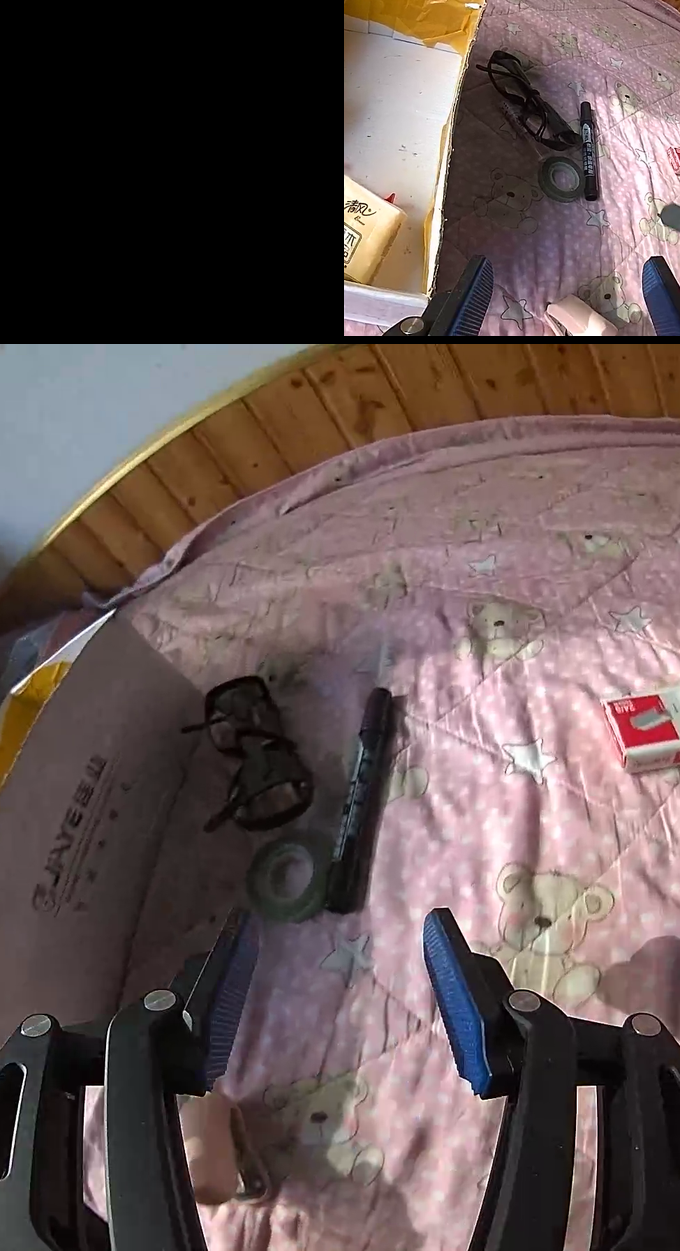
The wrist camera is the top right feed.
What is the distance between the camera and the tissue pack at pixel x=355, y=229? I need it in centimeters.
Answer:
About 18.6 centimeters.
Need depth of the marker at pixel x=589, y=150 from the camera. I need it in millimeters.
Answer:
About 325 millimeters.
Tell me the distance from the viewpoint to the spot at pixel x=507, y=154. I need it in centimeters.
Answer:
About 29.9 centimeters.
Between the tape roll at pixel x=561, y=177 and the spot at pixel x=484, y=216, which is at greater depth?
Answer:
The tape roll at pixel x=561, y=177.
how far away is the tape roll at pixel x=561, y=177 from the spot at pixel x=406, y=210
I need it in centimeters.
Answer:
About 14.4 centimeters.
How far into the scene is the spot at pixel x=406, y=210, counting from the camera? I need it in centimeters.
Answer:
About 24.3 centimeters.
